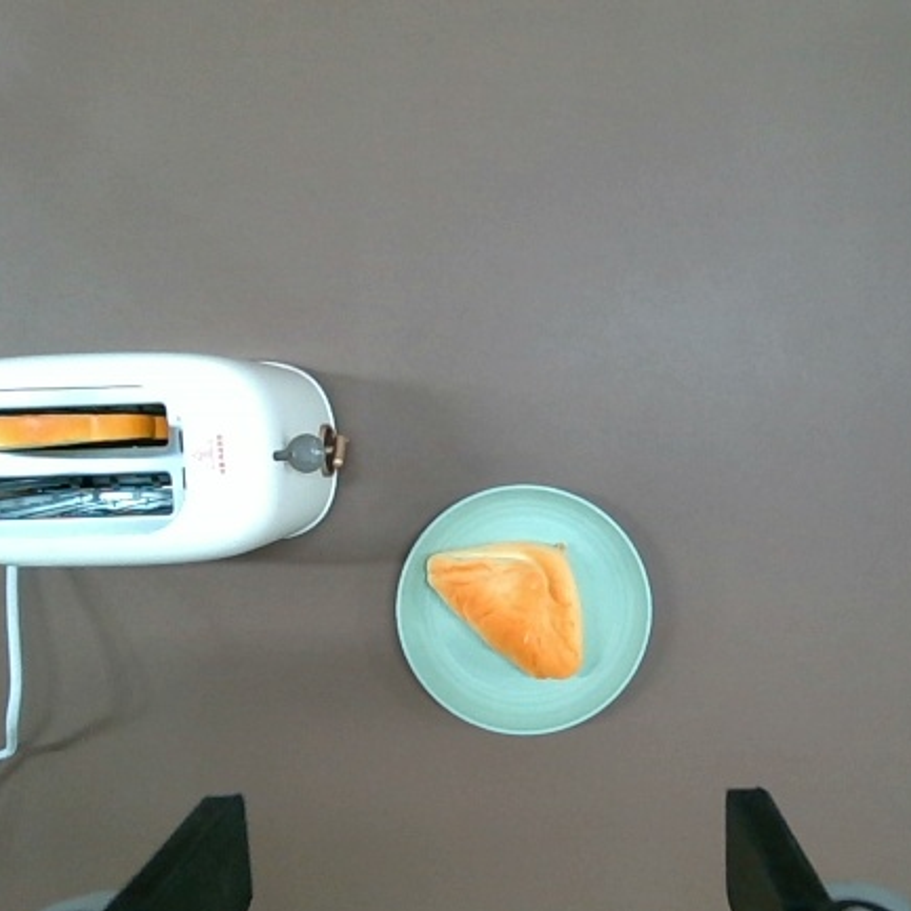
Of the cream-white toaster and the pale green plate, nearest the camera position is the cream-white toaster.
Side to side, the width of the pale green plate is about 7.9 inches.
The distance separating the pale green plate near (468, 678) and the cream-white toaster near (53, 457) is roughly 13.1 inches.
